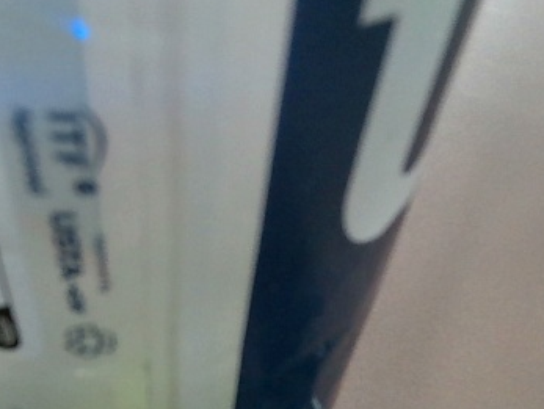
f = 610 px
1. Is the distance from the camera to the spot at (x=251, y=16) smaller than the distance from the camera to the spot at (x=436, y=398)?
yes
2. From the camera's point of view, is the spot at (x=7, y=328) more than 9 centimeters away?
no
3. More than 13 centimeters between the camera and the spot at (x=83, y=354)?
no
4. Along the viewing direction, how far away is the spot at (x=435, y=99)? Roughly is fine.
7 centimeters
